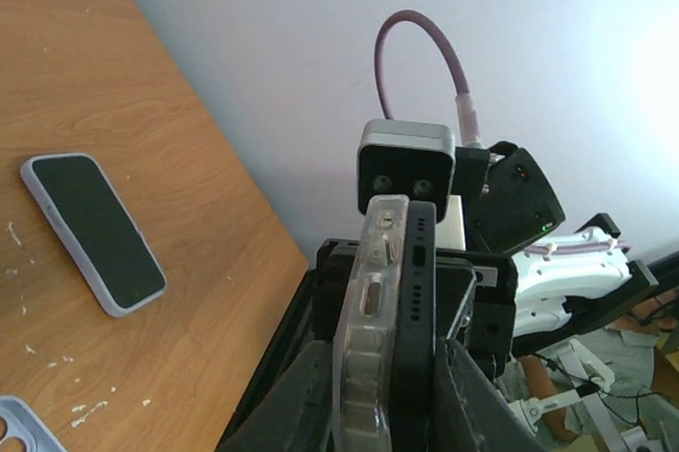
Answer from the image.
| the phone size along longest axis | 15.1 cm. |
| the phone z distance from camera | 40.4 cm. |
